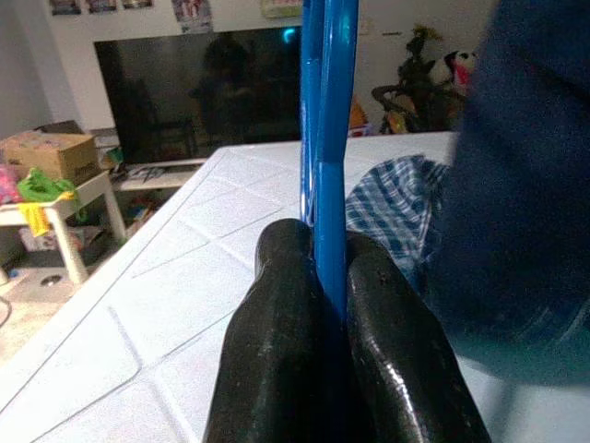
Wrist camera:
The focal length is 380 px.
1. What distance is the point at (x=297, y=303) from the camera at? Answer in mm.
63 mm.
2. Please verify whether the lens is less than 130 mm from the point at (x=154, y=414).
Nope.
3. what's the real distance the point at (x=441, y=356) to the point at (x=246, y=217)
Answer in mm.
419 mm.
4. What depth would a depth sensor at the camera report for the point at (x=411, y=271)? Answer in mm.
234 mm.
